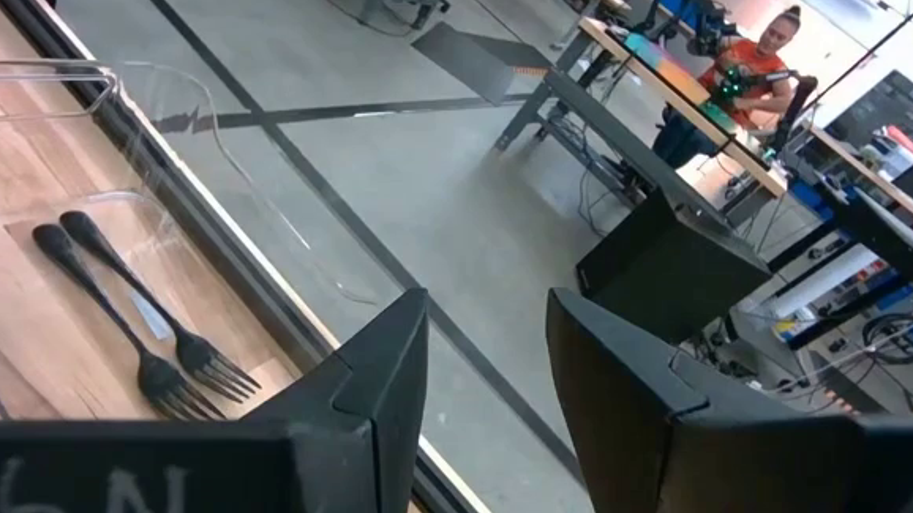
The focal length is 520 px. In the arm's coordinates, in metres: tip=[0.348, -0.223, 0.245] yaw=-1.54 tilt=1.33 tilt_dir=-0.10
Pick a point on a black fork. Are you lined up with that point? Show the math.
Black fork: at (206, 363)
Where the gripper would land if lowered straight down: below the picture
Offset right in the picture ~ -0.053 m
Offset up in the picture ~ 0.130 m
Picture right, in the arm's axes = (cos(yaw), sin(yaw)) = (cos(-1.54), sin(-1.54)) = (0.031, -1.000)
Picture up, in the arm's axes = (-sin(yaw), cos(yaw)) = (1.000, 0.031)
Move = offset right * picture right + offset up * picture up = -0.053 * (0.031, -1.000) + 0.130 * (1.000, 0.031) = (0.128, 0.057) m
Goal = tip + move = (0.348, -0.223) + (0.128, 0.057) = (0.476, -0.166) m
Distance to move = sqrt(0.128**2 + 0.057**2) = 0.140 m
Lined up (within 0.02 m)? 0.140 >= 0.02, so no
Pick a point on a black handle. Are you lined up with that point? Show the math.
Black handle: at (79, 224)
Where the gripper would land if lowered straight down: below the picture
Offset right in the picture ~ -0.164 m
Offset up in the picture ~ 0.195 m
Picture right, in the arm's axes = (cos(yaw), sin(yaw)) = (cos(-1.54), sin(-1.54)) = (0.031, -1.000)
Picture up, in the arm's axes = (-sin(yaw), cos(yaw)) = (1.000, 0.031)
Move = offset right * picture right + offset up * picture up = -0.164 * (0.031, -1.000) + 0.195 * (1.000, 0.031) = (0.190, 0.170) m
Goal = tip + move = (0.348, -0.223) + (0.190, 0.170) = (0.538, -0.053) m
Distance to move = sqrt(0.190**2 + 0.170**2) = 0.255 m
Lined up (within 0.02 m)? 0.255 >= 0.02, so no
